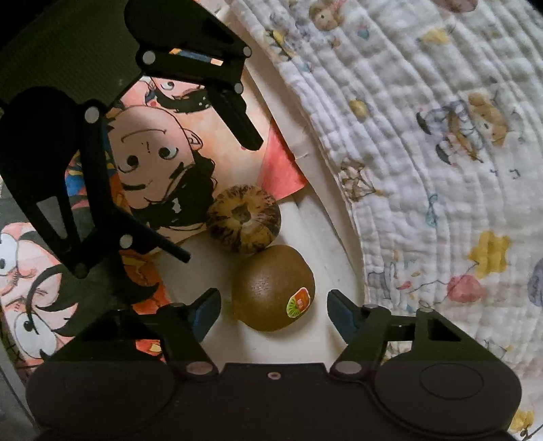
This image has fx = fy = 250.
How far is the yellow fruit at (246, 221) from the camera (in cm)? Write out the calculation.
True size ≈ 4.8 cm
Edges: (218, 195), (270, 242)
Size in the image = √((270 - 218)² + (242 - 195)²) = 70 px
Distance from the camera = focal length × true size / size in the image = 250 × 4.8 / 70 = 17.1 cm
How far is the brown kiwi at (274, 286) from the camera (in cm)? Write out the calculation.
True size ≈ 6.1 cm
Edges: (233, 310), (309, 268)
Size in the image = √((309 - 233)² + (310 - 268)²) = 87 px
Distance from the camera = focal length × true size / size in the image = 250 × 6.1 / 87 = 17.5 cm
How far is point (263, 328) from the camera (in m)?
0.16
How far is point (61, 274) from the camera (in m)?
0.12
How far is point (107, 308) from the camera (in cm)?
12.9
